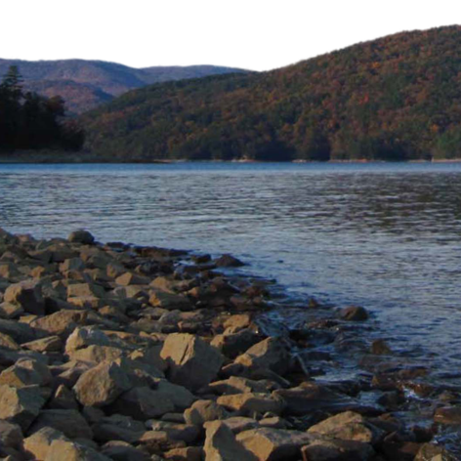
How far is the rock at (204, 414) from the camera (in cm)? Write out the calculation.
Endpoints: (183, 419), (224, 408)
Actual span ≈ 30.2 cm
Apparent span = √((224 - 183)² + (419 - 408)²) = 42 px
Focal length ≈ 1110 px
Depth = focal length · actual span / apparent span = 1110 · 30.2 / 42 = 798.1 cm
